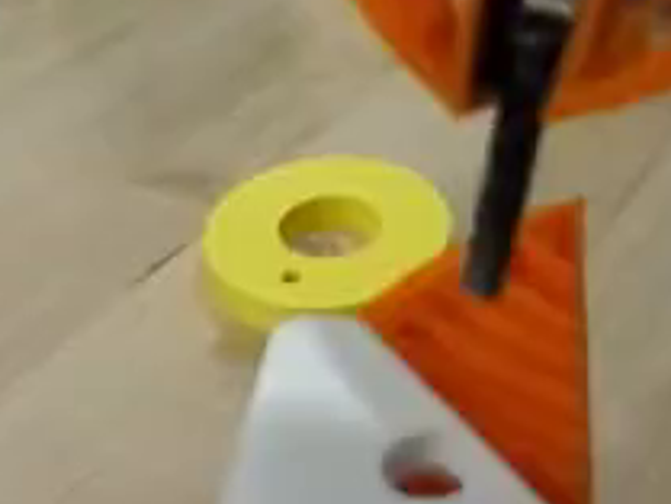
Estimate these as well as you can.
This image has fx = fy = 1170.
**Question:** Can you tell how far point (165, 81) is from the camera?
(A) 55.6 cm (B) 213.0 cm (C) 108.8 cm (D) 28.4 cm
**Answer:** (A) 55.6 cm

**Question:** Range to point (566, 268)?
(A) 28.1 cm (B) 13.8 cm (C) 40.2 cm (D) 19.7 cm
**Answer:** (B) 13.8 cm

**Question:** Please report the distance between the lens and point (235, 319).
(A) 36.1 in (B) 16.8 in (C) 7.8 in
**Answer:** (B) 16.8 in

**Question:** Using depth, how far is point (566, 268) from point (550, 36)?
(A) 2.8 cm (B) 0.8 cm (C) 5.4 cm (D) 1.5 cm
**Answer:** (A) 2.8 cm

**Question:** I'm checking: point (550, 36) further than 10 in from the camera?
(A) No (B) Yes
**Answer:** (A) No

